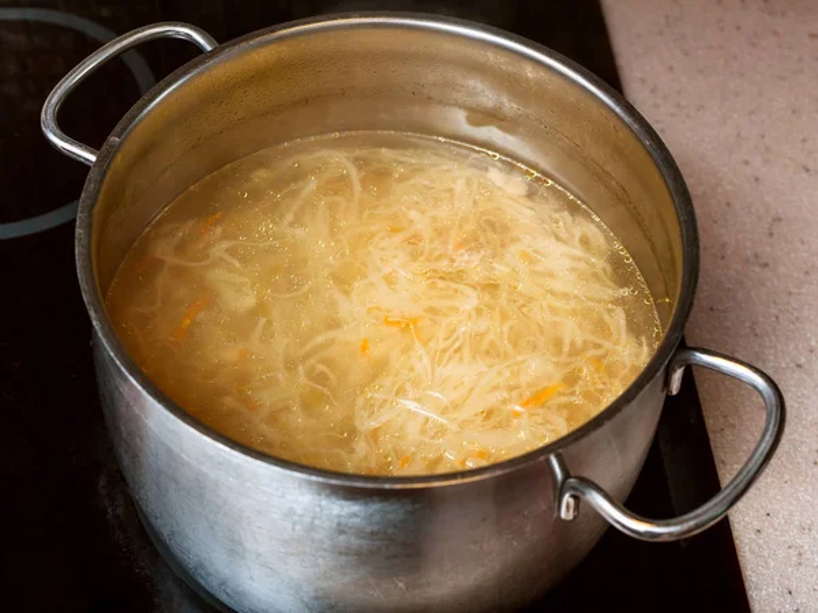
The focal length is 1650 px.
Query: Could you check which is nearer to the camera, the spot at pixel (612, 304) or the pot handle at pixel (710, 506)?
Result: The pot handle at pixel (710, 506)
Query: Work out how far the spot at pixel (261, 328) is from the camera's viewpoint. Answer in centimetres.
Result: 71.0 centimetres
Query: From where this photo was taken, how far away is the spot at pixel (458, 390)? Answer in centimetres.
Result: 68.7 centimetres
